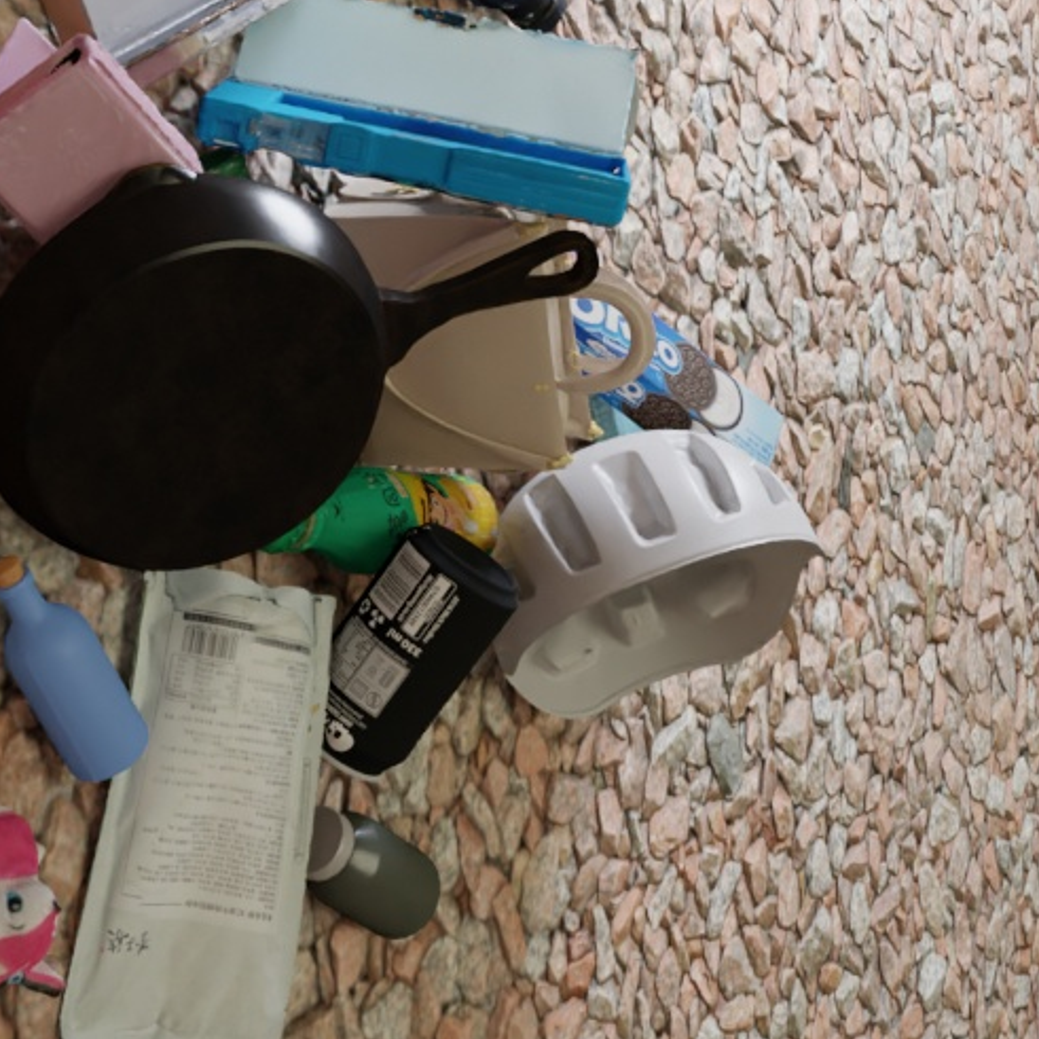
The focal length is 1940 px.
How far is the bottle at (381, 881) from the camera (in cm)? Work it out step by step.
Edges: (310, 843), (436, 909)
Actual size: about 8.8 cm
Apparent size = sqrt((436 - 310)^2 + (909 - 843)^2) = 142 px
Depth = focal length * actual size / apparent size = 1940 * 8.8 / 142 = 120.2 cm
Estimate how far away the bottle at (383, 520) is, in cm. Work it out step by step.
Edges: (293, 527), (493, 544)
Actual size: about 12.5 cm
Apparent size = sqrt((493 - 293)^2 + (544 - 527)^2) = 201 px
Depth = focal length * actual size / apparent size = 1940 * 12.5 / 201 = 120.6 cm
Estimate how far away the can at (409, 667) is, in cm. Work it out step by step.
Edges: (483, 549), (327, 757)
Actual size: about 15.7 cm
Apparent size = sqrt((483 - 327)^2 + (757 - 549)^2) = 260 px
Depth = focal length * actual size / apparent size = 1940 * 15.7 / 260 = 117.1 cm
